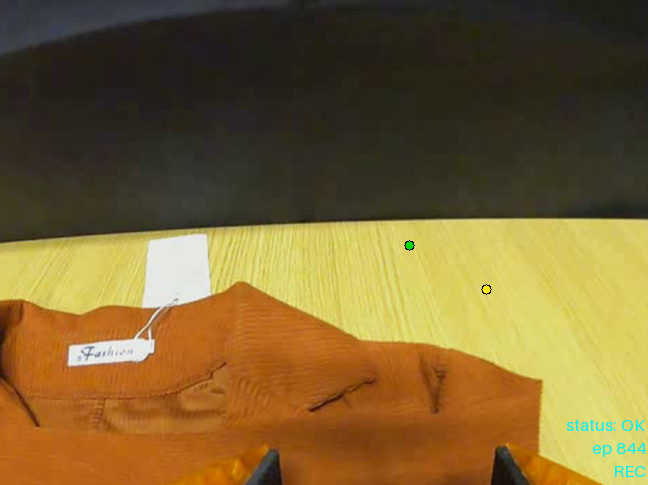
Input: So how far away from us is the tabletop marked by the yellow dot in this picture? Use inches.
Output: Around 11.0 in.
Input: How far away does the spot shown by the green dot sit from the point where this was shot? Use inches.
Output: It's about 12.6 in away.
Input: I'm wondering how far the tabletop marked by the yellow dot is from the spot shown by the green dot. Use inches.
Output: Around 2.7 in.
